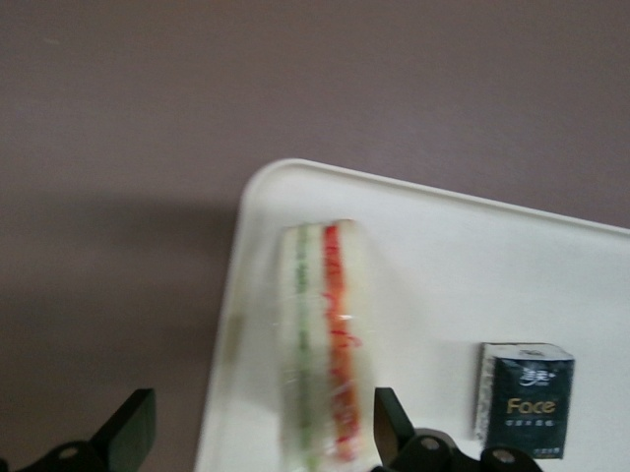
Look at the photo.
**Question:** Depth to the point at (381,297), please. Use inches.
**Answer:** It's roughly 10.6 inches from the lens.

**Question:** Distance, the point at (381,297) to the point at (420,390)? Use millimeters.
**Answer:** Roughly 76 millimeters in a straight line.

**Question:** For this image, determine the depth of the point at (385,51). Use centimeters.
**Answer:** Around 25.0 centimeters.

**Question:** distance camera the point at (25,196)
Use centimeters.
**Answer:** The depth is 26.2 centimeters.

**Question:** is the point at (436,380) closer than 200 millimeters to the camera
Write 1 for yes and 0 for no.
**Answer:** 0

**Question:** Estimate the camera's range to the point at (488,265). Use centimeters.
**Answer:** Its depth is about 26.7 centimeters.

